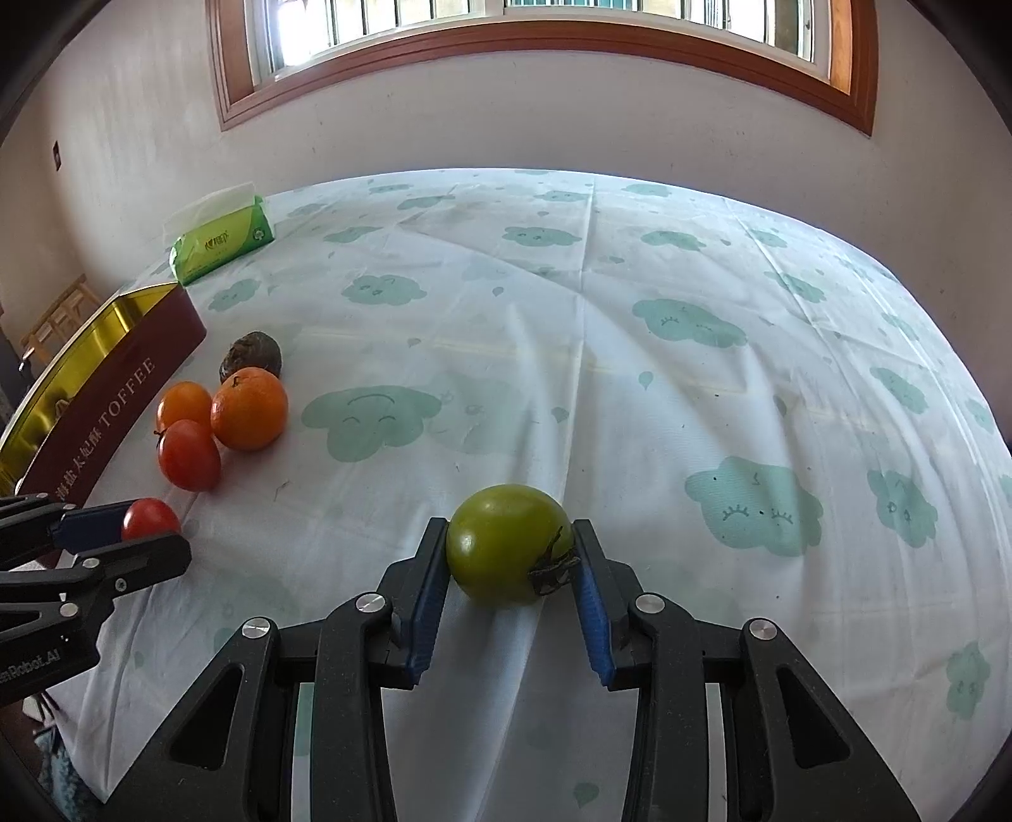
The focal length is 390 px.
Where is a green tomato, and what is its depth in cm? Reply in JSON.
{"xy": [507, 532], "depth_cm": 9.8}
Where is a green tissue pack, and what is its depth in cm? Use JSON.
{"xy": [215, 232], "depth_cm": 31.0}
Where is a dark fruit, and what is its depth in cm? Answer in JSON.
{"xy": [258, 349], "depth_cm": 17.8}
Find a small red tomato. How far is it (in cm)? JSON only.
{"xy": [188, 452], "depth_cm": 12.5}
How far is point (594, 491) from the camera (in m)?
0.141
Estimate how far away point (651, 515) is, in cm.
13.3
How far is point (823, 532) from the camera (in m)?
0.120
